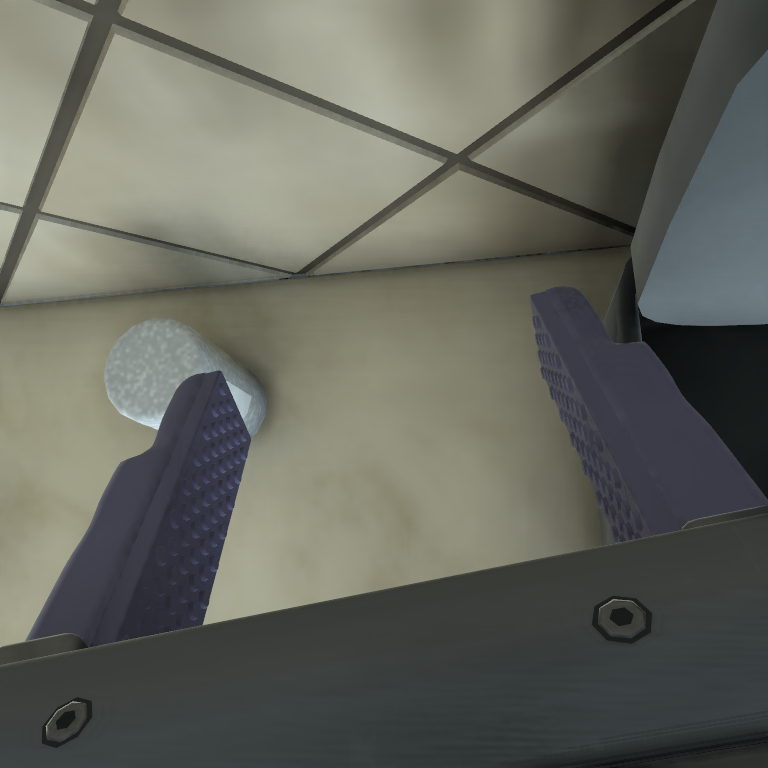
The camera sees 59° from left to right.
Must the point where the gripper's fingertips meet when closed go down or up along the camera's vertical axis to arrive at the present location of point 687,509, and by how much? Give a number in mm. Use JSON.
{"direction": "down", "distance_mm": 18}

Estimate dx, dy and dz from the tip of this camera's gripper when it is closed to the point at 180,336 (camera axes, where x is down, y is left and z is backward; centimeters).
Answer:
(-1.2, 6.6, -7.0)

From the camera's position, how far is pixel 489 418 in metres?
0.259

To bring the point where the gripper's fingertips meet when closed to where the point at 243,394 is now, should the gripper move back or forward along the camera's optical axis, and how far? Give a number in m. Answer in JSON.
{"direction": "forward", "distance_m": 0.099}

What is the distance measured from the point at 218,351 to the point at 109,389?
0.038 m

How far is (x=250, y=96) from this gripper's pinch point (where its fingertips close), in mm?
82

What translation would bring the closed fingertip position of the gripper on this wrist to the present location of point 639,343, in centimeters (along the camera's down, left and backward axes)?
(-0.4, -4.4, 3.7)

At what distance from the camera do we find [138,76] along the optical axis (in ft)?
0.550

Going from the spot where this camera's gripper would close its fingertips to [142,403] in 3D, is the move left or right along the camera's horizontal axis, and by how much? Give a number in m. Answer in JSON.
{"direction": "left", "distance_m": 0.077}

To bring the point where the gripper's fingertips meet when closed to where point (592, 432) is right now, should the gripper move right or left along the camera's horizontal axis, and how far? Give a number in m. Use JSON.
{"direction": "right", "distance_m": 0.032}

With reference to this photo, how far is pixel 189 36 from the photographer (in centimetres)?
15.6

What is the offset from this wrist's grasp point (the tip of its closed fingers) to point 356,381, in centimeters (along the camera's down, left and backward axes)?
(0.2, 1.1, -11.9)

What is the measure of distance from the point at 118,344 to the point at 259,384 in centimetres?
6.2

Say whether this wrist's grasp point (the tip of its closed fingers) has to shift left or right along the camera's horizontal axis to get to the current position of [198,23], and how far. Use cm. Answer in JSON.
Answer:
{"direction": "left", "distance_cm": 4.1}

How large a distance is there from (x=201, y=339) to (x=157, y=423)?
0.031 metres

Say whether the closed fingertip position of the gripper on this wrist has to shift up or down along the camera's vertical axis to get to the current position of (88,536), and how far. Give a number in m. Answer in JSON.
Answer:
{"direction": "down", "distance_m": 0.027}

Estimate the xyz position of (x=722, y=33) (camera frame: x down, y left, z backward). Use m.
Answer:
(-0.046, -0.044, -0.090)

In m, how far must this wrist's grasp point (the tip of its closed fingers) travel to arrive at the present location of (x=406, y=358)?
0.118

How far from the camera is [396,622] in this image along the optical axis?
6.3 cm

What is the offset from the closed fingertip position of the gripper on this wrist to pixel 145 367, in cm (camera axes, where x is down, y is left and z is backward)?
(-0.2, 7.7, -7.0)
